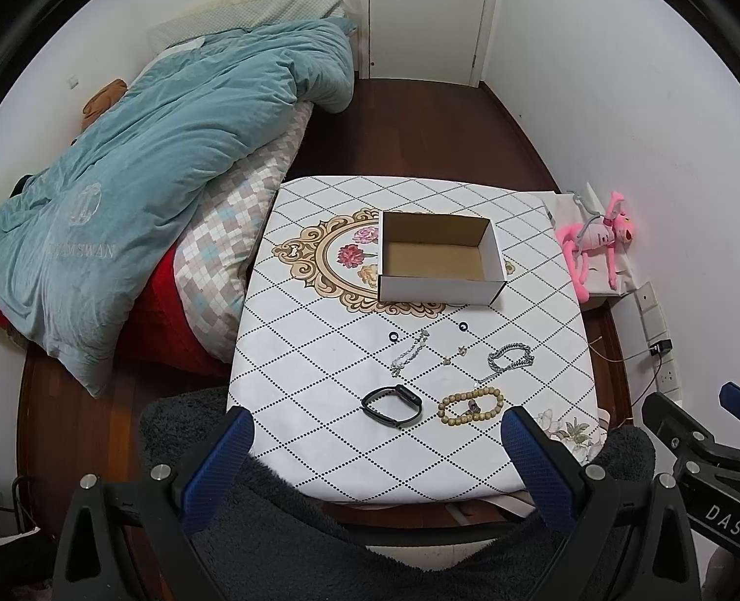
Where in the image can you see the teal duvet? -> (x=143, y=184)
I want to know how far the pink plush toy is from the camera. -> 30.1 inches.
